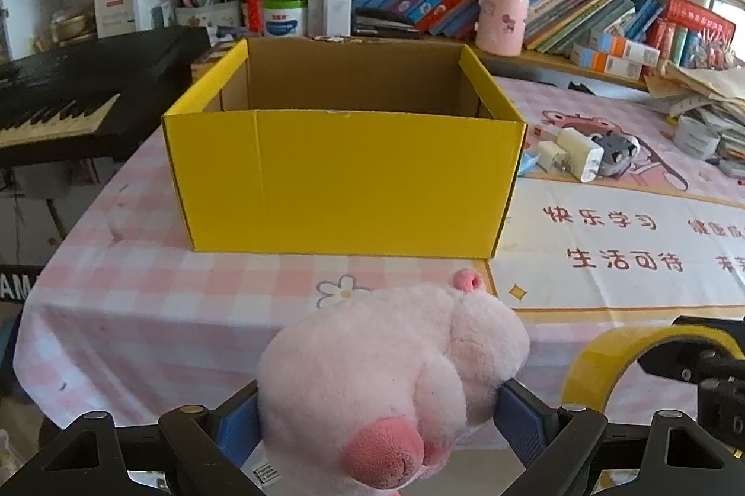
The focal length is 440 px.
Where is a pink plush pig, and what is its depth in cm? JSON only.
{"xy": [368, 389], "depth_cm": 11.2}
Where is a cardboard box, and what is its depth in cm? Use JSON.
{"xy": [355, 147], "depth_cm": 26.8}
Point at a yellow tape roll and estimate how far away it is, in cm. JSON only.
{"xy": [632, 344], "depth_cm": 15.6}
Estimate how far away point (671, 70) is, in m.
0.658
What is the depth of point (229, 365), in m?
0.299
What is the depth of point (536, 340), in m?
0.289
